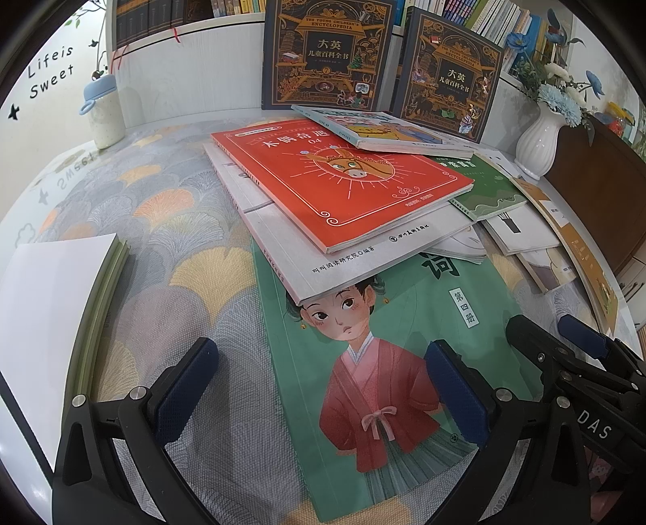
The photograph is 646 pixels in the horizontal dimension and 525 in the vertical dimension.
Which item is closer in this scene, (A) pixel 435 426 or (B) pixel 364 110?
(A) pixel 435 426

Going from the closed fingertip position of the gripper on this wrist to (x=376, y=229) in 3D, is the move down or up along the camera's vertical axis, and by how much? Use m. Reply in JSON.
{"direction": "up", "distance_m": 0.056}

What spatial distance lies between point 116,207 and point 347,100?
1.237ft

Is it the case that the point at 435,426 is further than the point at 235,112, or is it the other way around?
the point at 235,112

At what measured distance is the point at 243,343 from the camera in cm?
10.9

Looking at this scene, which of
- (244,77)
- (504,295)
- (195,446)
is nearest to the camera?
(195,446)

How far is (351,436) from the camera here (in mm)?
85

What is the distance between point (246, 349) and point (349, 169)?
14.6 cm

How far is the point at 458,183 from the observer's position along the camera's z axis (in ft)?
0.58

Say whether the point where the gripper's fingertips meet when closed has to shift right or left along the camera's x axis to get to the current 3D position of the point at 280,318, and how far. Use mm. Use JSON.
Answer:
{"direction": "left", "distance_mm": 19}

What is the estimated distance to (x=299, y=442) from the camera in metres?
0.08

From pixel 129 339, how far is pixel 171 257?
58 millimetres

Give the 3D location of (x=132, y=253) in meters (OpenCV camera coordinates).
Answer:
(-0.128, -0.011, 0.134)

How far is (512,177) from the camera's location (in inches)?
8.48

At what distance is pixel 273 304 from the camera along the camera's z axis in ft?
0.40

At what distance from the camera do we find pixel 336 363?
106 mm

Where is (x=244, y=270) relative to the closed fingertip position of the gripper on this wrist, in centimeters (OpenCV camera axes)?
(-4.3, -3.4, 0.5)

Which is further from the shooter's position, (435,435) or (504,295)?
(504,295)

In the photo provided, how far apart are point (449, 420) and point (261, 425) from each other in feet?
0.28

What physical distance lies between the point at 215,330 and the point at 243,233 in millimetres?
68

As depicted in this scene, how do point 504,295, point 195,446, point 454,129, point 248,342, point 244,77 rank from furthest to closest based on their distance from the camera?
point 454,129 → point 244,77 → point 504,295 → point 248,342 → point 195,446

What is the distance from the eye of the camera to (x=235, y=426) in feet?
0.28

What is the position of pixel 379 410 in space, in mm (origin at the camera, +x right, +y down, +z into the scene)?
(26, 61, 93)

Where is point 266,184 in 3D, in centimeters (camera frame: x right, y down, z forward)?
(-3.6, -5.5, 15.3)

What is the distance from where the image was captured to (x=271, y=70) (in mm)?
297

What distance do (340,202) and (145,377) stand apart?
0.14 m

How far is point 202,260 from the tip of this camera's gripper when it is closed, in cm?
8.1
